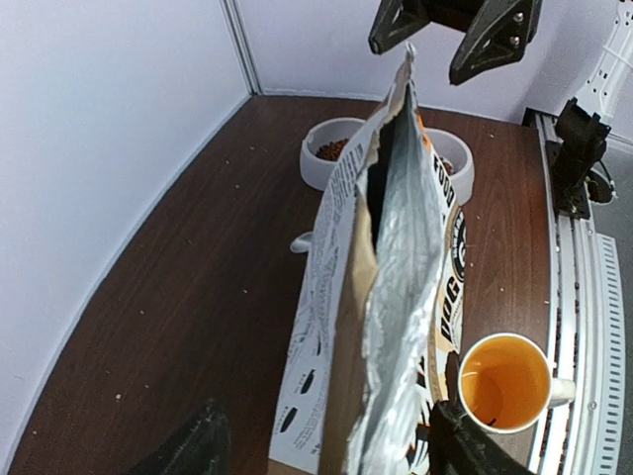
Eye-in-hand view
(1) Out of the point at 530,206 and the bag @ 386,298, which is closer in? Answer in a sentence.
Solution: The bag @ 386,298 is nearer the lens.
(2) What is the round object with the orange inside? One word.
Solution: Mug
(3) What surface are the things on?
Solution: A dark brown wood-look surface
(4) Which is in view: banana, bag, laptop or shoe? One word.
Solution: Bag
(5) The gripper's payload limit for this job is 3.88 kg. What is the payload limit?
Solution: The payload limit is 3.88 kg.
